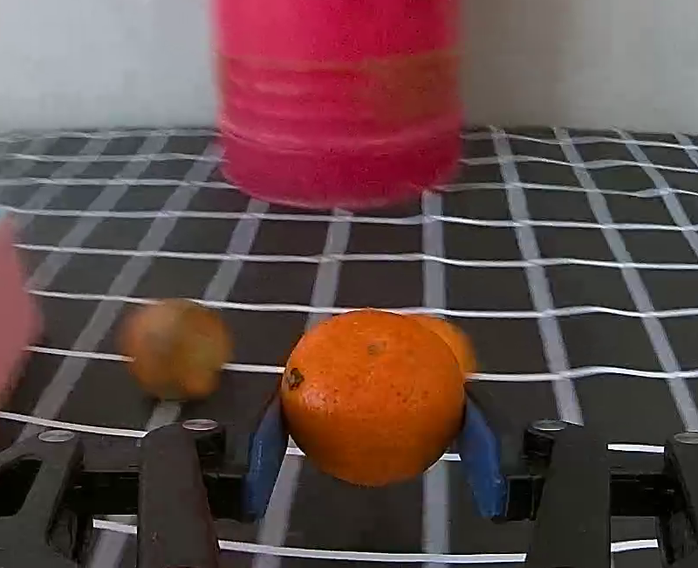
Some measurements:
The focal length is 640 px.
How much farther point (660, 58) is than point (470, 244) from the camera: 10.8 centimetres.
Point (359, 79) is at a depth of 30.3 centimetres.
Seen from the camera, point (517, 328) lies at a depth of 25.0 centimetres.
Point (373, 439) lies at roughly 11.4 centimetres from the camera.
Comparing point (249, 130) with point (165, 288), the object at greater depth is point (249, 130).
